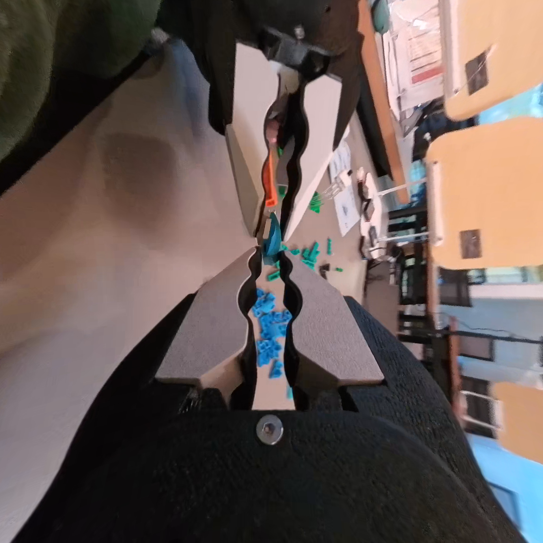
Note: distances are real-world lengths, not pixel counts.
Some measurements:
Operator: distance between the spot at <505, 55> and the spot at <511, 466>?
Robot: 384.8 cm
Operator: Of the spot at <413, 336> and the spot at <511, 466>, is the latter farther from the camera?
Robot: Yes
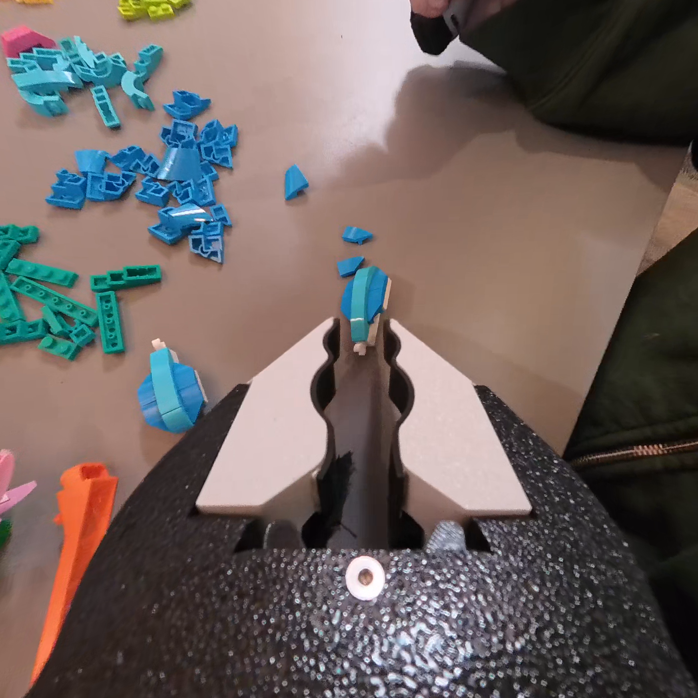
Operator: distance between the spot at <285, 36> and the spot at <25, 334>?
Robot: 25.4 cm
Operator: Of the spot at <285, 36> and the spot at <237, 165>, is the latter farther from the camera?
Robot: No
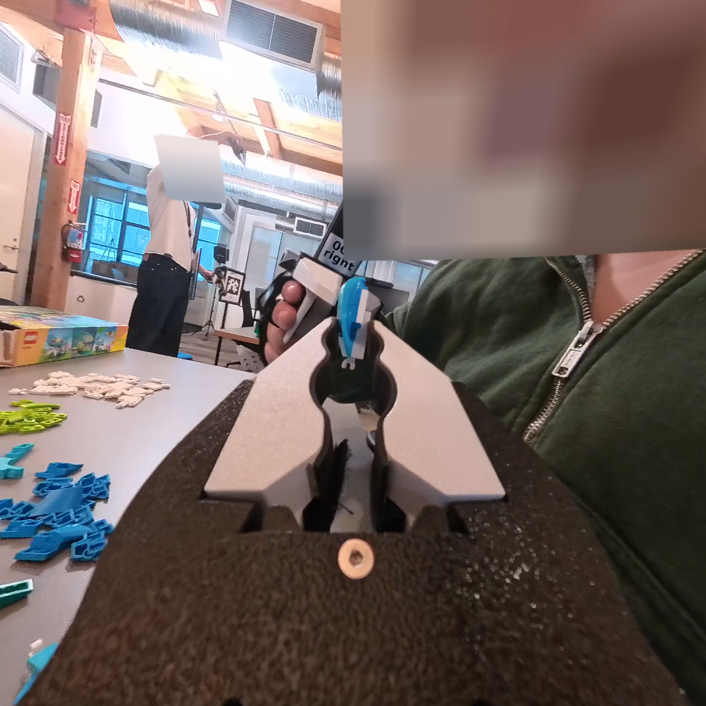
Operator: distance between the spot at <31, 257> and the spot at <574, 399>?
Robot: 588.0 cm
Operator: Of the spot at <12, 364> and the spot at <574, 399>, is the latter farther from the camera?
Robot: No
